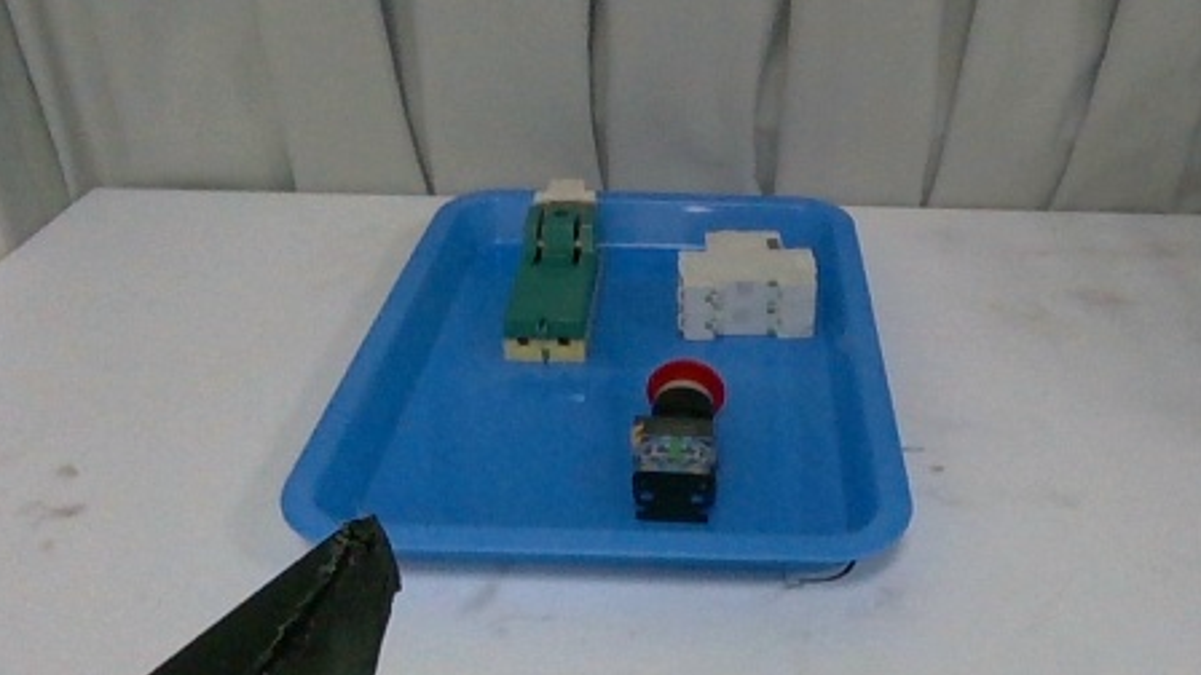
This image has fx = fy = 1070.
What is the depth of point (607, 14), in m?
0.678
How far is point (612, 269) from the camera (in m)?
0.677
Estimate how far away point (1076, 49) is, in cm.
69.2
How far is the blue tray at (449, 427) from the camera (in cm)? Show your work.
Physical size ≈ 26.4 cm
Opposite edges: (350, 367), (889, 394)
Apparent size = √((889 - 350)² + (394 - 367)²) = 540 px
Depth = focal length · physical size / apparent size = 1070 · 26.4 / 540 = 52.3 cm
